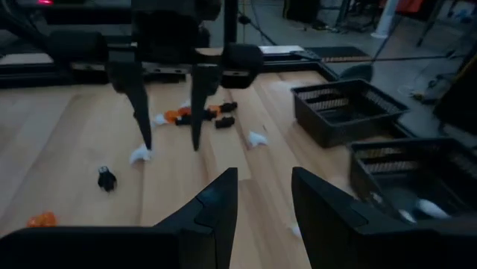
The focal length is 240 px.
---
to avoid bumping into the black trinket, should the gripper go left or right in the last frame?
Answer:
Right
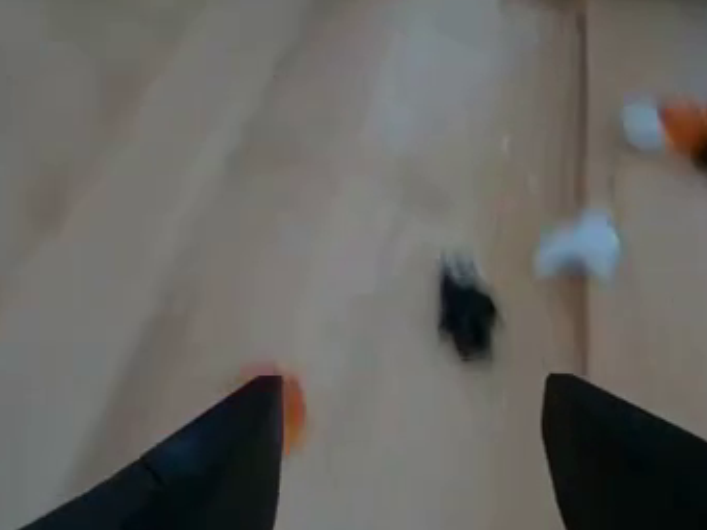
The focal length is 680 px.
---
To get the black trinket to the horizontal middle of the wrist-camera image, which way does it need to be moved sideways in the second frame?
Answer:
Left
